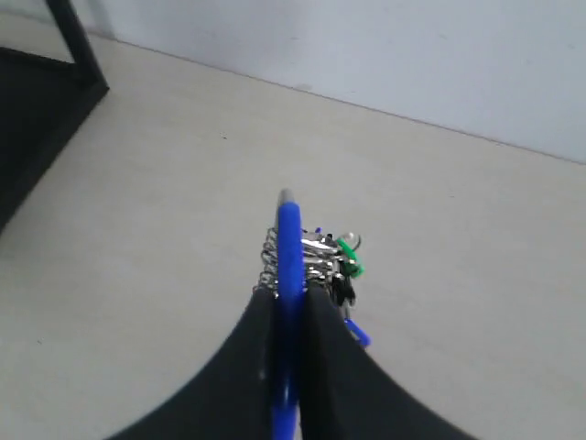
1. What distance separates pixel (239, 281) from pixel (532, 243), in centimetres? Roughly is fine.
26
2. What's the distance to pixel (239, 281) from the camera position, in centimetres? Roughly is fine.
39
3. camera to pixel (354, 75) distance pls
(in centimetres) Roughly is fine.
48
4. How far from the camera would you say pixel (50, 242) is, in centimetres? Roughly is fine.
41
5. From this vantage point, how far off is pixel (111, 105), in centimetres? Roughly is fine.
51
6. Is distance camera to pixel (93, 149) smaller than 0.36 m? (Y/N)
N
